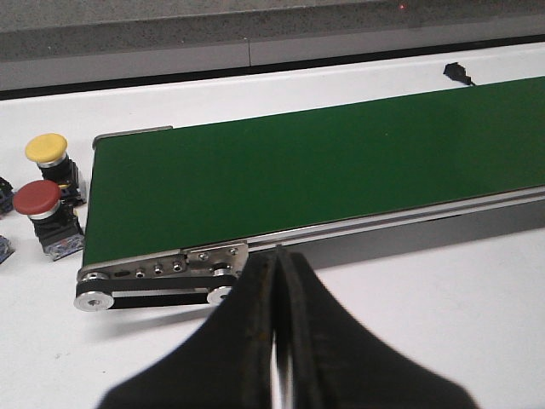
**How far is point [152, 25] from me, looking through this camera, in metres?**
Approx. 0.540 metres

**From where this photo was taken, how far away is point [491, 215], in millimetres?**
Approx. 441 millimetres

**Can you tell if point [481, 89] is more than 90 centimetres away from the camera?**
No

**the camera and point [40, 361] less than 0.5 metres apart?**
Yes

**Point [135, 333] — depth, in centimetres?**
Approx. 35.9 centimetres

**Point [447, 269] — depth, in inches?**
Approx. 15.7 inches

